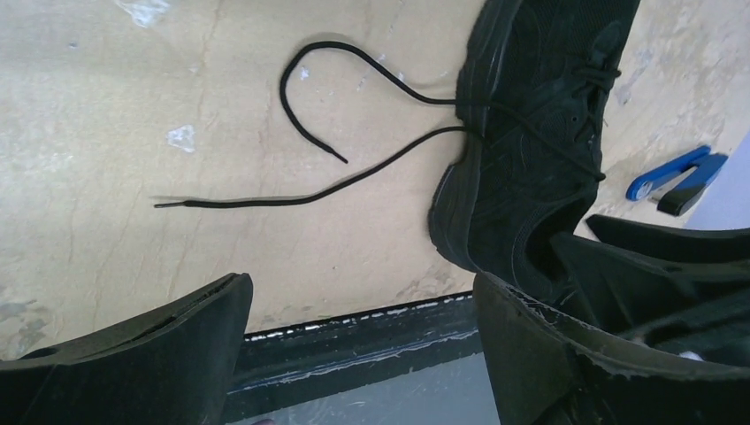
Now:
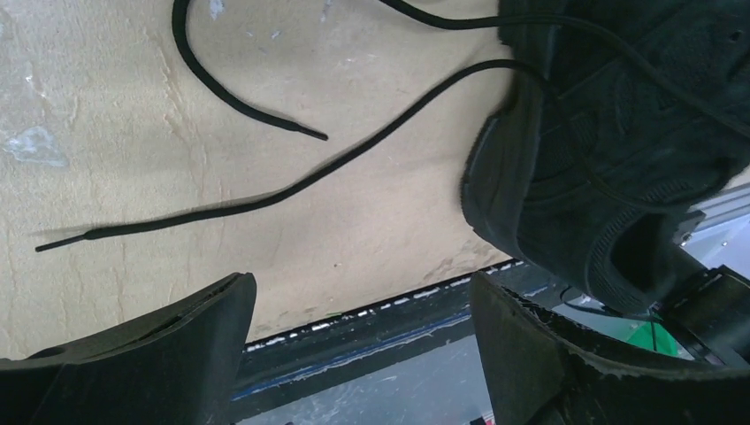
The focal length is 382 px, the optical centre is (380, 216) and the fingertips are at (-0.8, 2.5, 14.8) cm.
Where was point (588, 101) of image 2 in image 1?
[506, 148]
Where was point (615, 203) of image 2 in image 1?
[525, 210]
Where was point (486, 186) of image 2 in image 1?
[447, 211]
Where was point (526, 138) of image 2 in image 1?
[472, 173]
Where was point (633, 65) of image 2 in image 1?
[527, 129]
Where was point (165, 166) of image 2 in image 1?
[247, 164]
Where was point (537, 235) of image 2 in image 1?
[480, 239]
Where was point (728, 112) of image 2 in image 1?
[578, 157]
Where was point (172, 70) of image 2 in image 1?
[271, 104]
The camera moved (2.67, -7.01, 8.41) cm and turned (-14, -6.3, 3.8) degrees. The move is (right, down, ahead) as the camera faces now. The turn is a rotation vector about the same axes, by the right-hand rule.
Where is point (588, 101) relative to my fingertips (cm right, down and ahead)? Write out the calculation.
In image 1: (506, 148)
Lens distortion: small
Corrected for the turn = (506, 148) rotated by (14, 6.3, -3.8) degrees = (559, 28)
Disparity in y = 28 - 101 = -73 px
Pixels from centre = 28 - 216 = -188 px
Depth = (focal length * move down - pixels from centre * move ahead) / disparity = (382 * (-7.01) - (-188) * 8.41) / (-73) = (-2677.82 - (-1581.08)) / (-73) = -1096.74 / (-73) = 15.0 cm
Right of the camera = (x - centre x) * depth / focal length = (588 - 380) * 15.0 / 382 = 8.2 cm
Down from the camera = (y - centre y) * depth / focal length = (101 - 216) * 15.0 / 382 = -4.5 cm
From the fingertips = (right, down, depth) - fingertips = (8.2, -4.5, 15.0) - (-0.8, 2.5, 14.8) = (9.0, -7.0, 0.2) cm
Would closing now pinch that exact spot? no
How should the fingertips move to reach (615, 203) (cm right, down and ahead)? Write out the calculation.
In image 1: (525, 210)
Lens distortion: small
Corrected for the turn = (525, 210) rotated by (14, 6.3, -3.8) degrees = (578, 99)
Disparity in y = 99 - 203 = -104 px
Pixels from centre = 99 - 216 = -117 px
Depth = (focal length * move down - pixels from centre * move ahead) / disparity = (382 * (-7.01) - (-117) * 8.41) / (-104) = (-2677.82 - (-983.97)) / (-104) = -1693.85 / (-104) = 16.3 cm
Right of the camera = (x - centre x) * depth / focal length = (615 - 380) * 16.3 / 382 = 10.0 cm
Down from the camera = (y - centre y) * depth / focal length = (203 - 216) * 16.3 / 382 = -0.6 cm
From the fingertips = (right, down, depth) - fingertips = (10.0, -0.6, 16.3) - (-0.8, 2.5, 14.8) = (10.8, -3.1, 1.5) cm
Would closing now pinch that exact spot? no
